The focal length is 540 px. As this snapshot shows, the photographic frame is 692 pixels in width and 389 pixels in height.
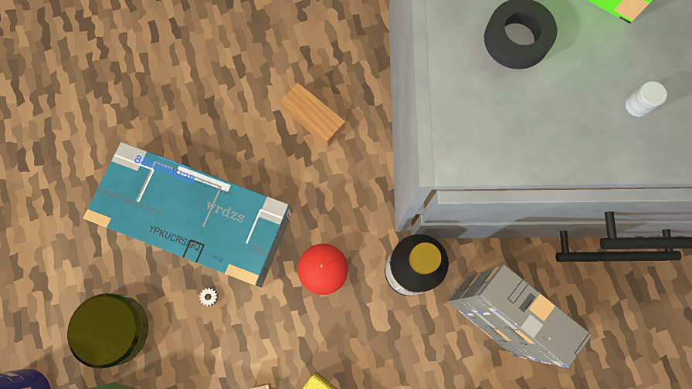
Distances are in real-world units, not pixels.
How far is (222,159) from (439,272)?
12.83 inches

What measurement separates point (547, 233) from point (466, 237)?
0.10 meters

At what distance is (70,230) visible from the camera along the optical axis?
2.245 feet

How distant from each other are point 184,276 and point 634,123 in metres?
0.52

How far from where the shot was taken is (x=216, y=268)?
0.63 meters

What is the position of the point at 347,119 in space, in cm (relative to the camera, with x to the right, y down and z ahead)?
(0.3, -10.1, 71.7)

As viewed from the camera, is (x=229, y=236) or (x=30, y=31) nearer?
(x=229, y=236)

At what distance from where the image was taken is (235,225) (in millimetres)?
637

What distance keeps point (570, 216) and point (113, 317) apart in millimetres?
515

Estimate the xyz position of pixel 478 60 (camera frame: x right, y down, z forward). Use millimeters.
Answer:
(119, -120, 481)

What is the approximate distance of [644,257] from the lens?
60.8 centimetres

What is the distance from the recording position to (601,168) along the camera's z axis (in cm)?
45.8

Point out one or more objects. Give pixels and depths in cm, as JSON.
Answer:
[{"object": "box", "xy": [520, 317], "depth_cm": 49.2}, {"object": "bottle", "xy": [416, 265], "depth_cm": 52.5}, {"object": "gear", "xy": [205, 296], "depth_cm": 65.7}, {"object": "block", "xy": [313, 114], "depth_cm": 69.1}]

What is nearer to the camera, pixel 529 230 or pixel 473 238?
pixel 529 230

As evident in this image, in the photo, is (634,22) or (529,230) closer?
(634,22)

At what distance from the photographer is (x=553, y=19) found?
46.9cm

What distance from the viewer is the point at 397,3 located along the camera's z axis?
2.060 ft

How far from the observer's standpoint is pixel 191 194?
64.6 cm
